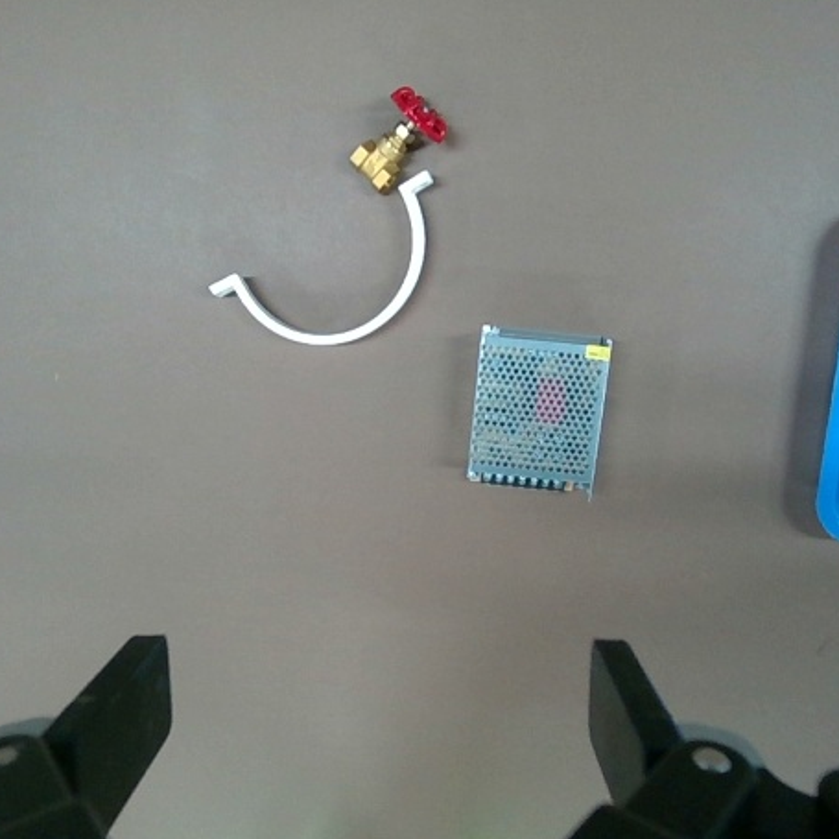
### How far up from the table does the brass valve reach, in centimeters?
Roughly 4.4 cm

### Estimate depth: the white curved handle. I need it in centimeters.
Roughly 57.2 cm

